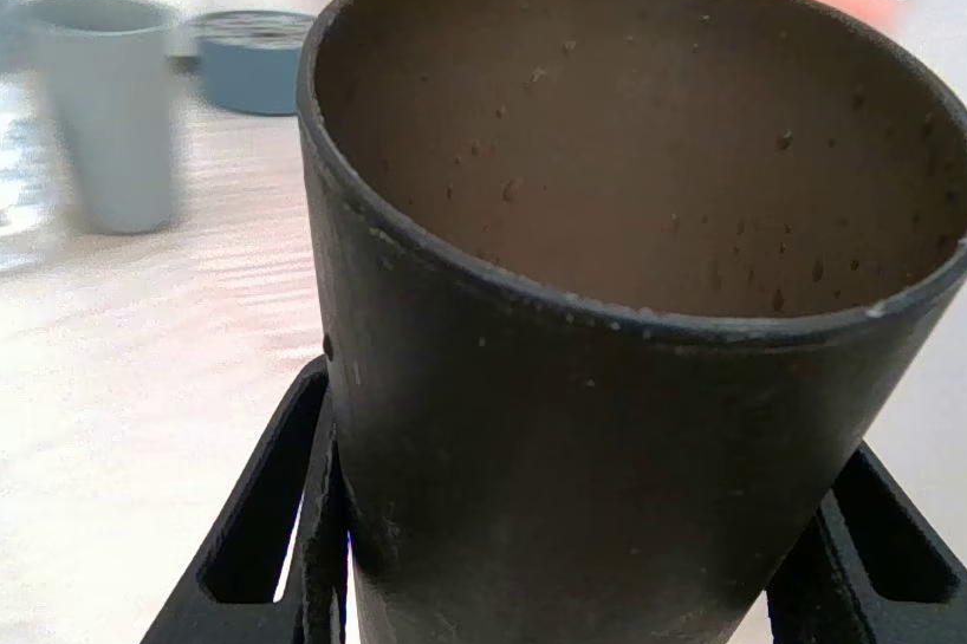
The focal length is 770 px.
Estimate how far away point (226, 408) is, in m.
0.344
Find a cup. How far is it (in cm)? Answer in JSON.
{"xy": [117, 119], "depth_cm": 41.2}
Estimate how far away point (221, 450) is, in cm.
32.3
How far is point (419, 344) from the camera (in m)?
0.083
